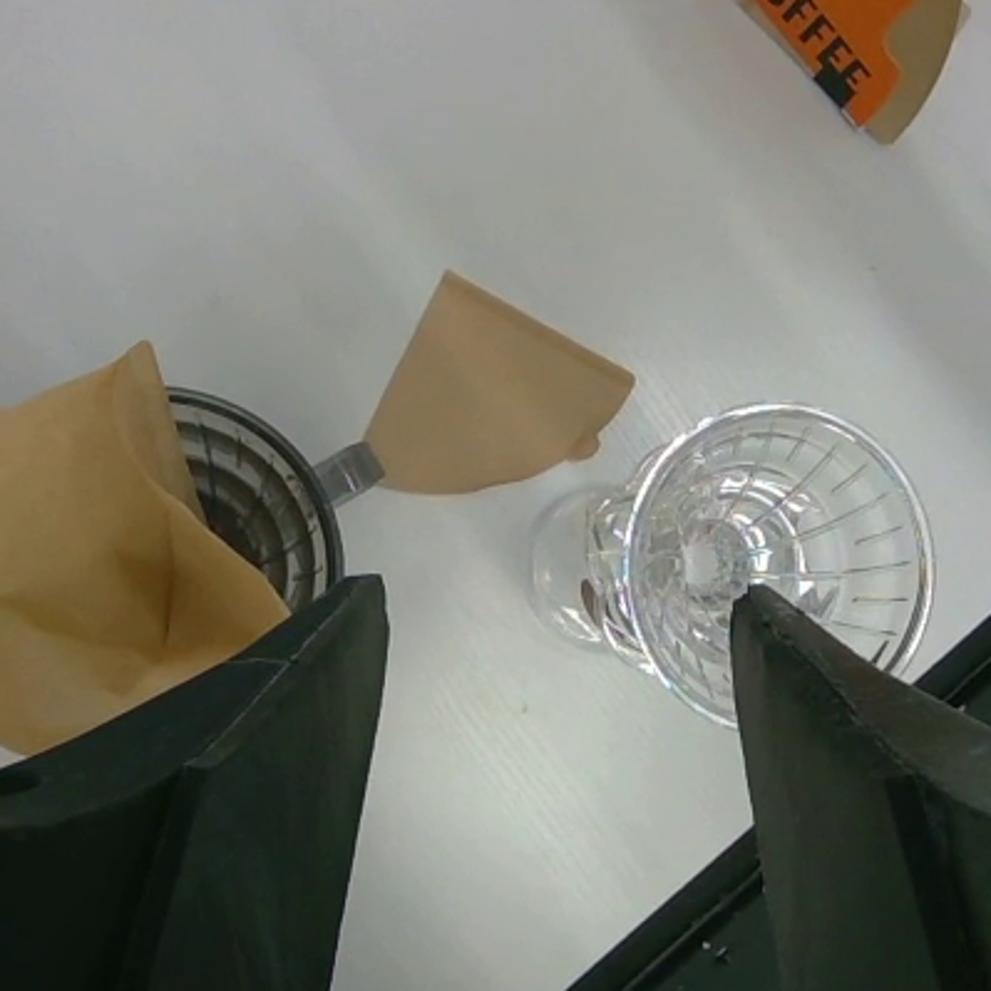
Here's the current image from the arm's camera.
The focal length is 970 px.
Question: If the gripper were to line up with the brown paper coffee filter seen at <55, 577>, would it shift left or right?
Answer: left

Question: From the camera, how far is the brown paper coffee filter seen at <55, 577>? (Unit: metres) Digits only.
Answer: 0.282

